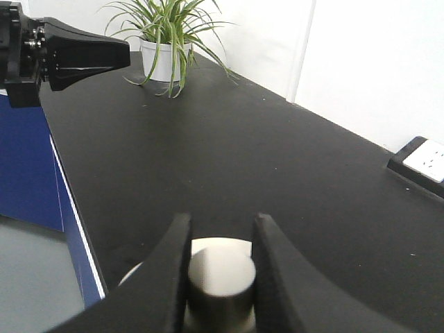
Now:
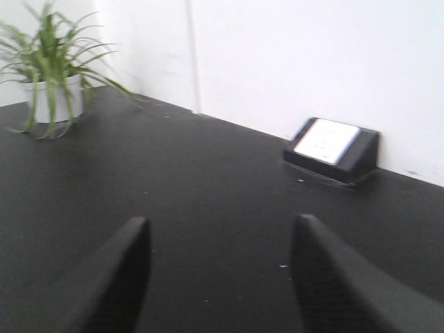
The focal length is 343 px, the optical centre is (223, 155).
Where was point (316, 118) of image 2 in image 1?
[424, 139]
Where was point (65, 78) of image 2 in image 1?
[183, 45]
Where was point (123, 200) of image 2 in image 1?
[258, 172]
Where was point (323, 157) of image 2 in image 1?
[431, 174]
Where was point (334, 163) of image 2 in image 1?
[439, 181]
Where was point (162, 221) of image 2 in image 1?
[299, 198]
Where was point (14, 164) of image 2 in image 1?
[147, 116]
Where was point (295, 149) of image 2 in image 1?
[404, 161]
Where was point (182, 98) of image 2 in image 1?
[277, 84]
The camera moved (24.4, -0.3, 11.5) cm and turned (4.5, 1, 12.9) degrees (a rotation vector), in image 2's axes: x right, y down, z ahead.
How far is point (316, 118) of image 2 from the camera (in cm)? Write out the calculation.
Same point in image 1: (424, 139)
Lens distortion: small
Corrected for the turn = (424, 139) rotated by (-4.5, -1, -12.9) degrees = (409, 123)
Disparity in x = 409 - 316 = 93 px
Pixels from centre = 409 - 223 = 186 px
Depth = (focal length * move right - pixels from centre * move ahead) / disparity = (343 * 24.4 - 186 * 11.5) / 93 = (8369.2 - 2139) / 93 = 6230.2 / 93 = 67.0 cm
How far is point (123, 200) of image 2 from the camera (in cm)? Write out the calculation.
Same point in image 1: (258, 172)
Lens distortion: small
Corrected for the turn = (258, 172) rotated by (-4.5, -1, -12.9) degrees = (258, 191)
Disparity in x = 258 - 123 = 135 px
Pixels from centre = 258 - 223 = 35 px
Depth = (focal length * move right - pixels from centre * move ahead) / disparity = (343 * 24.4 - 35 * 11.5) / 135 = (8369.2 - 402.5) / 135 = 7966.7 / 135 = 59.0 cm
